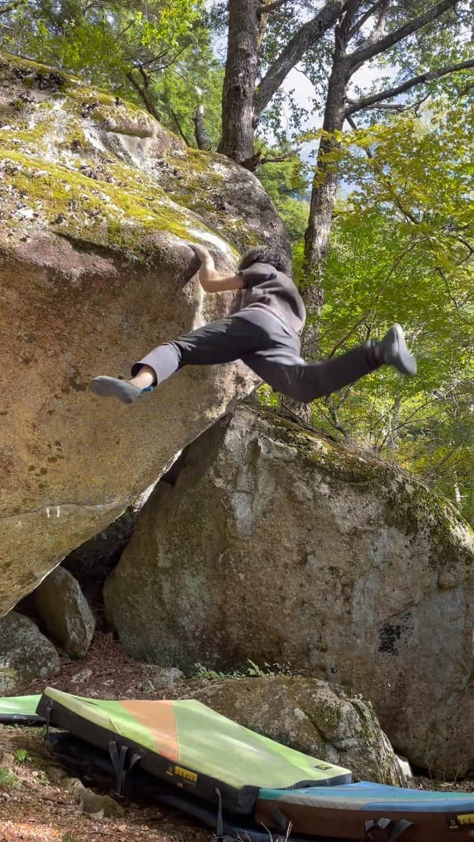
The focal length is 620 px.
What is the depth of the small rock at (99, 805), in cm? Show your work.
Edges: (80, 799), (124, 814)
Real size ≈ 31.1 cm
Size in the image = √((124 - 80)² + (814 - 799)²) = 46 px
Distance from the camera = focal length · real size / size in the image = 620 · 31.1 / 46 = 419.2 cm
